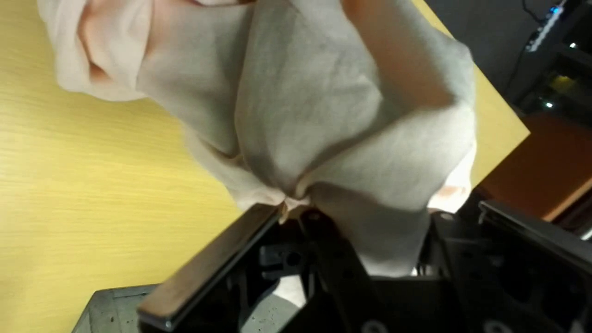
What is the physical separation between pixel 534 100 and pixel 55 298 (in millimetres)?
2789

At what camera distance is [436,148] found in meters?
0.116

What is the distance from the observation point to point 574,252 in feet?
0.321

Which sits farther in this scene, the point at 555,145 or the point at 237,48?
the point at 555,145

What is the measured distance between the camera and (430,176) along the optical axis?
119 millimetres

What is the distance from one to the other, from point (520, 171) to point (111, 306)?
209.5cm

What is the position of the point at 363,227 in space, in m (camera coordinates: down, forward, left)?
(0.022, 0.122, -0.024)

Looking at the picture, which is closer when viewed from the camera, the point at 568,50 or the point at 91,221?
the point at 91,221

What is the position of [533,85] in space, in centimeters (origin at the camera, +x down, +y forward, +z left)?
(-56.8, 237.4, -166.2)

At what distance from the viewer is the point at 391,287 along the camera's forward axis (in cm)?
9.1

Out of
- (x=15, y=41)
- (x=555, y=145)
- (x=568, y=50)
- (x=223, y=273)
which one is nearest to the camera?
(x=223, y=273)

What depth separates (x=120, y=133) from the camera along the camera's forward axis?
10.81 inches

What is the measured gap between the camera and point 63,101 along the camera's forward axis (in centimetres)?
23.7

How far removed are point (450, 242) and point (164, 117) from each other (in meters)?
0.249

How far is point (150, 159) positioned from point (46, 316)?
242 millimetres

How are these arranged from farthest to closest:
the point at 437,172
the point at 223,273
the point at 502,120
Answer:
the point at 502,120 > the point at 437,172 > the point at 223,273

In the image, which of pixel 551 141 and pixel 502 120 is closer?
pixel 502 120

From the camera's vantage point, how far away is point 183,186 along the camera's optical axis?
34.9cm

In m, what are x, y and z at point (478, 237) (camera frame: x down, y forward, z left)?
(0.024, 0.116, -0.063)

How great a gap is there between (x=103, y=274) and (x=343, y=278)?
0.385m

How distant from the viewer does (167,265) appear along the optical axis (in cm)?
42.9

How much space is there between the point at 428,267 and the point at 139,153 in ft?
0.865

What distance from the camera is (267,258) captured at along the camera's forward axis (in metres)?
0.116
